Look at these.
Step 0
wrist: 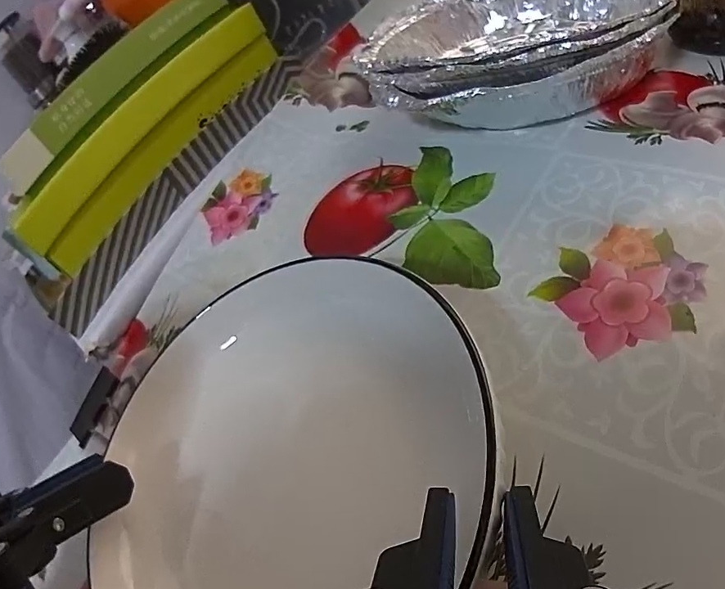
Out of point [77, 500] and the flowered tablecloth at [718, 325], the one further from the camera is point [77, 500].
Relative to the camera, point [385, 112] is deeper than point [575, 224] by 5.5 inches.
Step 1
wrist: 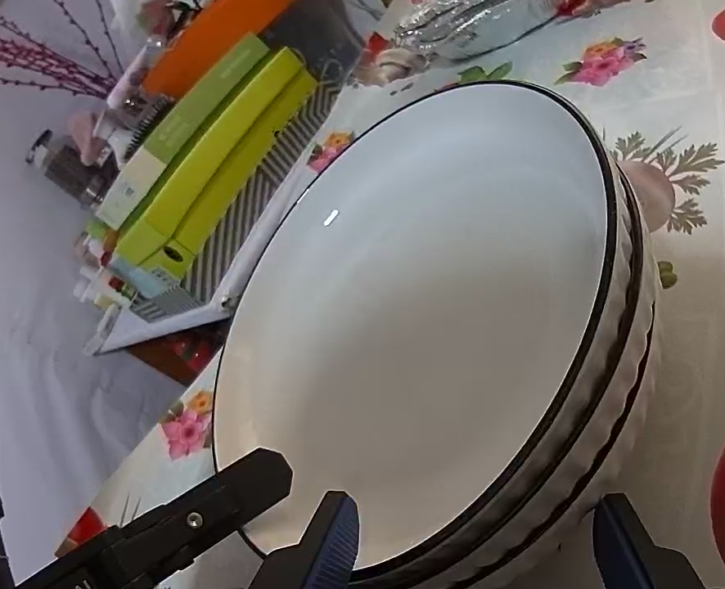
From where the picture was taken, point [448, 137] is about 7.6 inches away.
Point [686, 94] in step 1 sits 7.4 inches from the camera.
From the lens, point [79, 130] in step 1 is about 35.5 inches away.
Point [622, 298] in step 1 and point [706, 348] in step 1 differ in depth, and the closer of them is point [622, 298] in step 1.
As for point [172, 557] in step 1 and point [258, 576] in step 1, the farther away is point [172, 557] in step 1.
